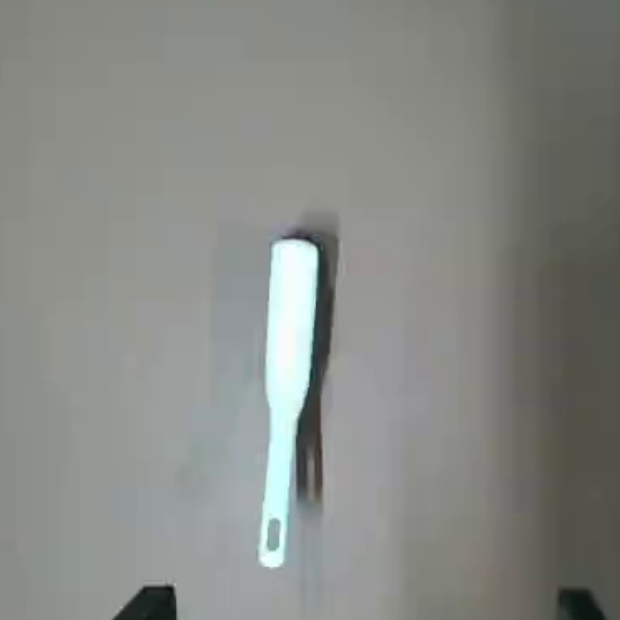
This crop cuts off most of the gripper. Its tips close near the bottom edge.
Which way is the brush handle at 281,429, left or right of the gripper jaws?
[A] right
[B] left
[B]

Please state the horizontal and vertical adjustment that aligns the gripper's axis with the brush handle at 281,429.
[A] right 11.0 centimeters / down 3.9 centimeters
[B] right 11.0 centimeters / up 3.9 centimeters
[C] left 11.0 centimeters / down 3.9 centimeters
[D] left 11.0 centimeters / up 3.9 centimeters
[C]

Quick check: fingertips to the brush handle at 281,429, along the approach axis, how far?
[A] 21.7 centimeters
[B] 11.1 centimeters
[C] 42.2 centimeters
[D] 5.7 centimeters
[C]

